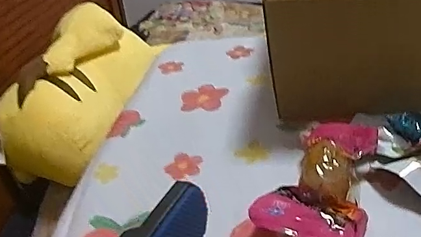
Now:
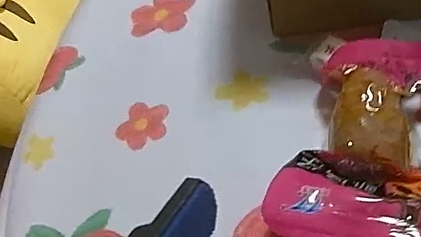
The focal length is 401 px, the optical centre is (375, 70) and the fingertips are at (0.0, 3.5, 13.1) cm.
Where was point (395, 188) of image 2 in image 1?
[331, 209]
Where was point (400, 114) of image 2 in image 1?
[342, 167]
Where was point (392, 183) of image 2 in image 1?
[331, 207]
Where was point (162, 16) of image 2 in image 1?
[203, 99]
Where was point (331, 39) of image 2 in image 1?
[314, 123]
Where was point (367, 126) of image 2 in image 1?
[320, 173]
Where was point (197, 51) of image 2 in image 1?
[226, 125]
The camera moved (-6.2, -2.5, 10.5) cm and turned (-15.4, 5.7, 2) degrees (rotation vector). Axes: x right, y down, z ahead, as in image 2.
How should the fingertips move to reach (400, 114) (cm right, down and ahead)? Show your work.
Match in image 1: (342, 167)
Lens distortion: small
With the camera's turn undone = (342, 167) rotated by (15.4, -5.7, -2) degrees = (304, 60)
Disparity in x = 304 - 400 = -96 px
Pixels from centre = 304 - 375 = -71 px
Depth = (focal length * move right - pixels from centre * move ahead) / disparity = (401 * (-6.2) - (-71) * 10.5) / (-96) = (-2486.2 - (-745.5)) / (-96) = -1740.7 / (-96) = 18.1 cm
Right of the camera = (x - centre x) * depth / focal length = (400 - 375) * 18.1 / 401 = 1.1 cm
Down from the camera = (y - centre y) * depth / focal length = (114 - 70) * 18.1 / 401 = 2.0 cm
From the fingertips = (right, down, depth) - fingertips = (1.1, 2.0, 18.1) - (0.0, 3.5, 13.1) = (1.1, -1.5, 5.0) cm
Would closing now pinch that exact spot? no
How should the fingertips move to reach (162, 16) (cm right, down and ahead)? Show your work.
Match in image 1: (203, 99)
Lens distortion: too large to triangulate
Estimated depth: about 27.6 cm
Right of the camera: about -16.5 cm
Down from the camera: about -4.2 cm
From the fingertips = (right, down, depth) - fingertips = (-16.5, -4.2, 27.6) - (0.0, 3.5, 13.1) = (-16.5, -7.7, 14.5) cm
Would closing now pinch that exact spot? no
